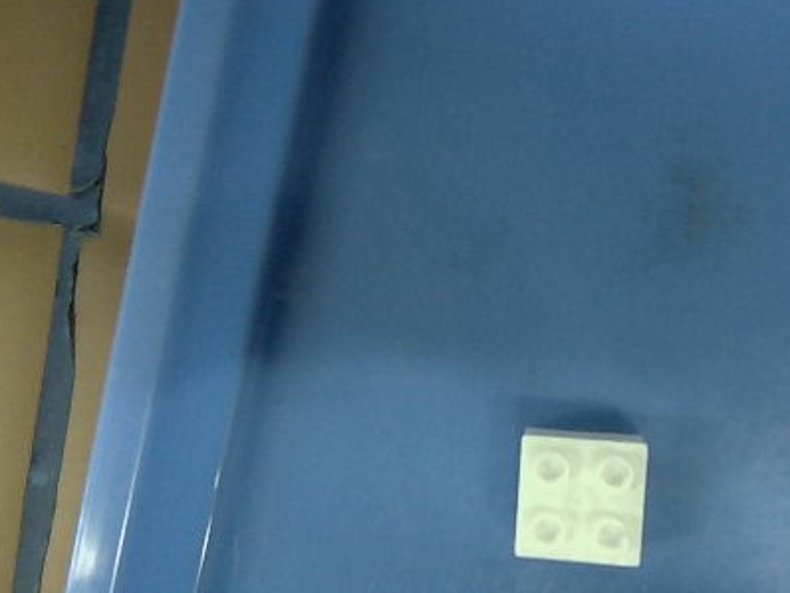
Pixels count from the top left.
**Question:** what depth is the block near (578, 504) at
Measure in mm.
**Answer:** The block near (578, 504) is at a depth of 254 mm.

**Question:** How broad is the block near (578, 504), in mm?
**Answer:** The block near (578, 504) has a width of 34 mm.

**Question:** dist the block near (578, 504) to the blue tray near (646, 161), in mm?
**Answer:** Taking depth into account, the block near (578, 504) and the blue tray near (646, 161) are 100 mm apart.

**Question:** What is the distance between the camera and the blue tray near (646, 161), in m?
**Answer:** The blue tray near (646, 161) sits 0.264 m from the camera.

